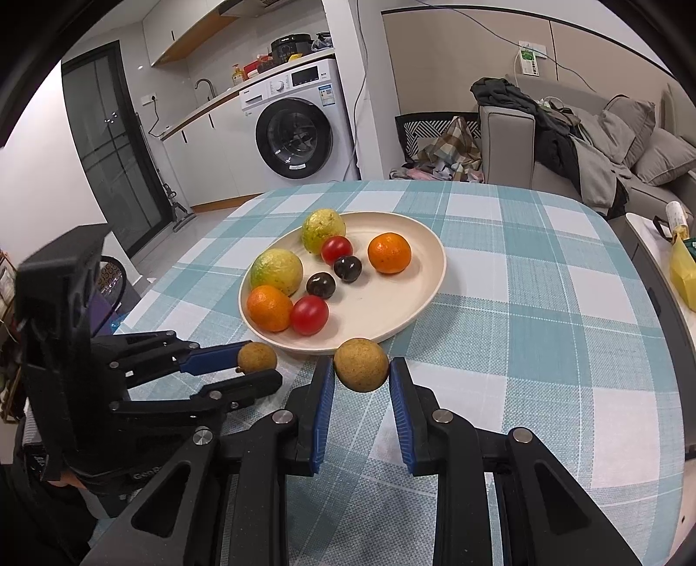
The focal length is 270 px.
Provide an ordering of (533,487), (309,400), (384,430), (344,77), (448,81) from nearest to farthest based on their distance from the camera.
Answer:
1. (533,487)
2. (309,400)
3. (384,430)
4. (344,77)
5. (448,81)

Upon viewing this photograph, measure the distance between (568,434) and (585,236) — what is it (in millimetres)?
281

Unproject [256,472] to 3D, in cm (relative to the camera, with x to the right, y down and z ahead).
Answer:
(-2.6, 4.4, 5.4)

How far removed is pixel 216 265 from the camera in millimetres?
370

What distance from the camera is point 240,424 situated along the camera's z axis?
0.176 metres

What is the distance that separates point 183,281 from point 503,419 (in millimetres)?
452

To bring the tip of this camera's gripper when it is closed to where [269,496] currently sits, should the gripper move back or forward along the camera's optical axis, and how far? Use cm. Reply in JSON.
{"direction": "back", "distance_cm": 8.2}

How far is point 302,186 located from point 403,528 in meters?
0.577

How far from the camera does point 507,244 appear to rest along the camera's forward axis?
27.3 cm

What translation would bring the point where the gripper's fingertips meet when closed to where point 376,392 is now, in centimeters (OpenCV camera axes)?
(1.0, 2.9, 5.2)

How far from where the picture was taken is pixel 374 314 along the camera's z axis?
0.757ft

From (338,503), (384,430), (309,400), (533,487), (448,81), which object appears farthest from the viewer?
(448,81)

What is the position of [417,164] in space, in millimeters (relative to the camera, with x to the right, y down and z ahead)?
(365, -873, 1521)

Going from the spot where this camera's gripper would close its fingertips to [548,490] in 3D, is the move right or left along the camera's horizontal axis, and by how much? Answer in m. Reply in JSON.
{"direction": "right", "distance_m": 0.051}

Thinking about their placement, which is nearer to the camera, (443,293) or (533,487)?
(533,487)

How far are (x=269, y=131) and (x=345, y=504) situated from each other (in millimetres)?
1657

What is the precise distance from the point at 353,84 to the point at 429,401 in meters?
1.435

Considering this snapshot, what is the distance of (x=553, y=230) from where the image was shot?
0.910ft

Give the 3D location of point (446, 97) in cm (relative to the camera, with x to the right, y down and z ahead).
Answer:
(56.7, -133.5, 130.9)

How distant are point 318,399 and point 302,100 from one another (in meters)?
1.491

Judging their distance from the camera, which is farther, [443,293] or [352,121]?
[352,121]

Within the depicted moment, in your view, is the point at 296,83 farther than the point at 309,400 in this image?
Yes

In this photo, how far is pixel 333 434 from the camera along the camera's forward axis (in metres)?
0.163

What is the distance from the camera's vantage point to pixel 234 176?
169.3cm

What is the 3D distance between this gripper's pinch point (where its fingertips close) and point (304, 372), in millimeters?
90

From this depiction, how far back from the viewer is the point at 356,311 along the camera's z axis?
0.237 m

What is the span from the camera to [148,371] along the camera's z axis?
0.399 feet
